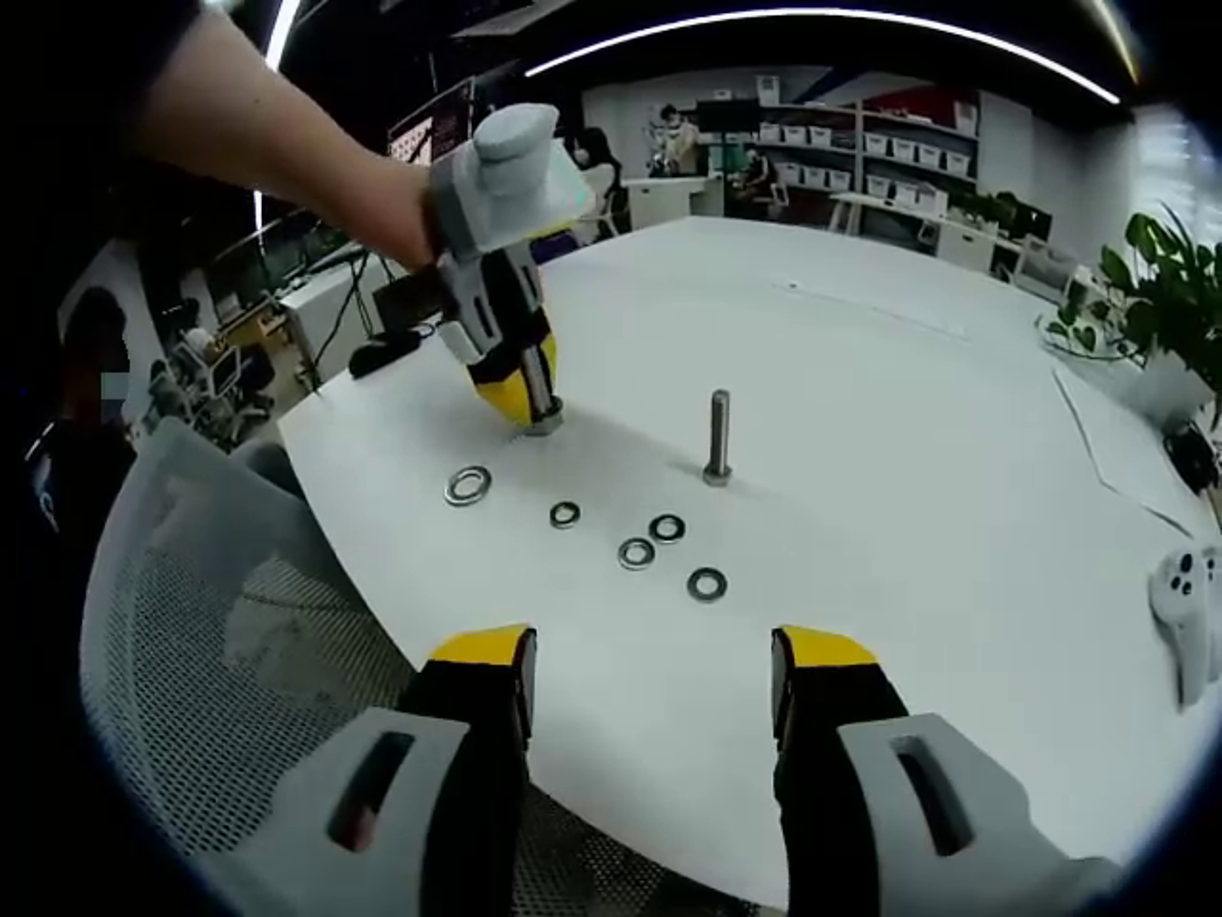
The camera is 17 cm above the table.
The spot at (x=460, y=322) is 11 cm above the table.
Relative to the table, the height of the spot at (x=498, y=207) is 17 cm.
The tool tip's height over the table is 5 cm.
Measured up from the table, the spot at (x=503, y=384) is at 6 cm.
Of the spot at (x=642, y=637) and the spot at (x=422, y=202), the spot at (x=422, y=202) is higher.
